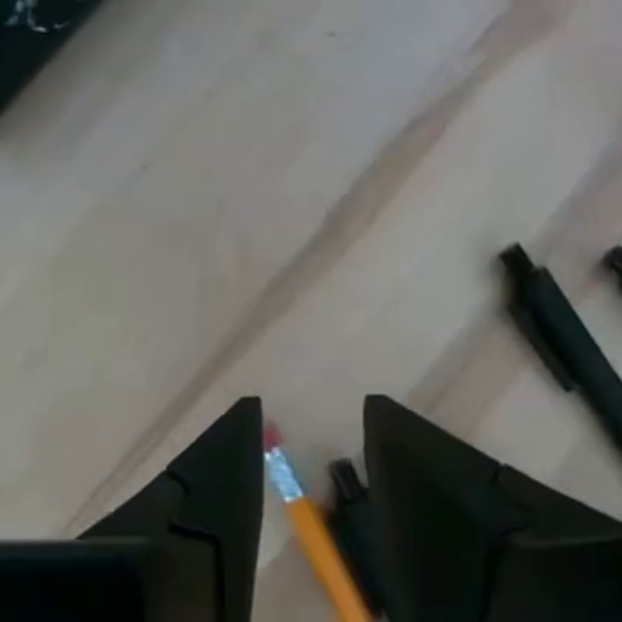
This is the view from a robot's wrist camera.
The orange pencil near <303, 529> stays where it is. Does the pens near <598, 389> need to be moved left or right to reach it?
Answer: left
Which vertical direction in the frame gets the pens near <598, 389> over to the orange pencil near <303, 529>?
Answer: down
i'm wondering: would 2 cm forward leave the fingertips short of the pens near <598, 389>?
Answer: Yep
